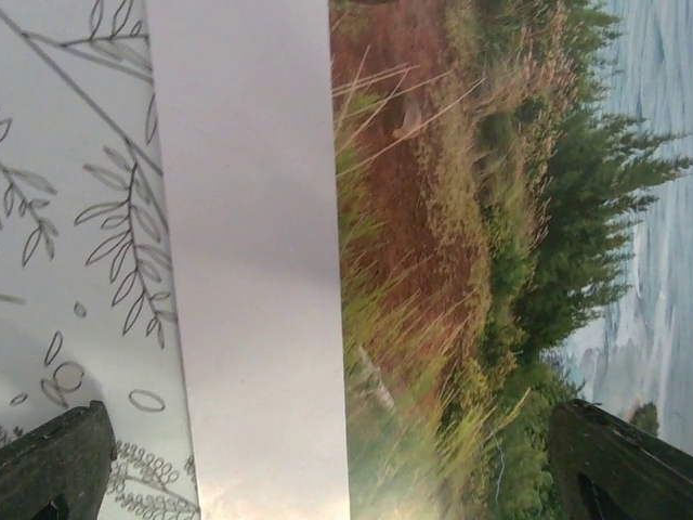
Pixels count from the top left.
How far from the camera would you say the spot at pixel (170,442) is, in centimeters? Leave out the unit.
10.1
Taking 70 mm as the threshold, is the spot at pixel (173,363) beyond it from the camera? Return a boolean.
True
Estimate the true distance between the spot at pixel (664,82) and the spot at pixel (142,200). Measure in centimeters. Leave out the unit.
14.4
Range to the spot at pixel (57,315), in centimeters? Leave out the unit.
8.9
